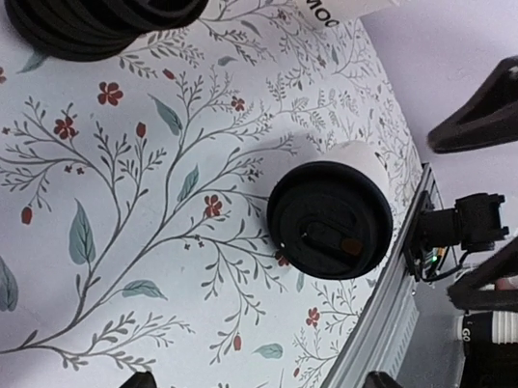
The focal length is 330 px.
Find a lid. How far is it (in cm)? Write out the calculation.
Position in the image: (330, 219)
Endpoints: (267, 220), (392, 220)
Apparent span = 392 − 267 = 125 px
Actual span ≈ 8.5 cm
Distance = focal length × actual span / apparent span = 330 × 8.5 / 125 = 22.4 cm
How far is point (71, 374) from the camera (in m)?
0.13
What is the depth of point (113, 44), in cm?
13.8
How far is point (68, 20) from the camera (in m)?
0.11
